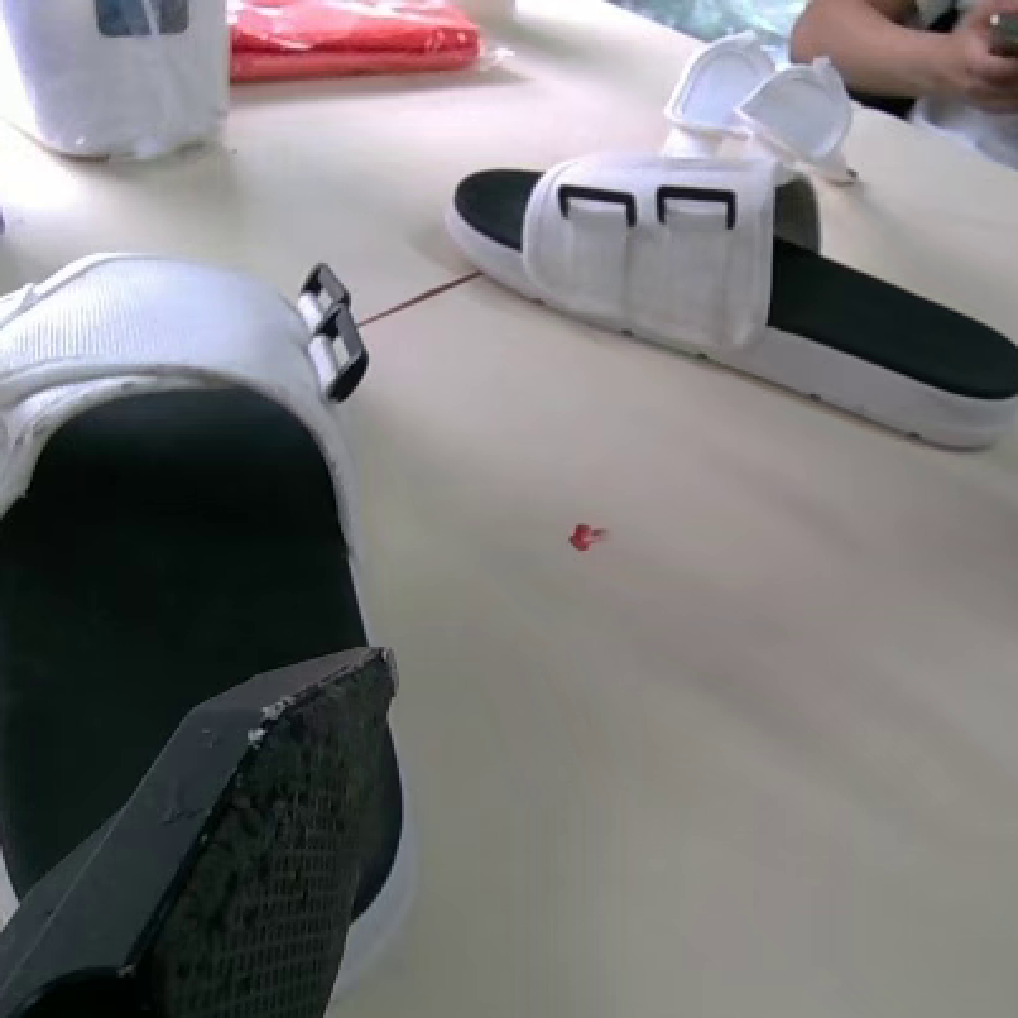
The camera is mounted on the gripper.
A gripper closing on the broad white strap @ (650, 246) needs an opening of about 6 cm.
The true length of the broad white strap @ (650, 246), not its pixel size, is 10 cm.
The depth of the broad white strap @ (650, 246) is 38 cm.
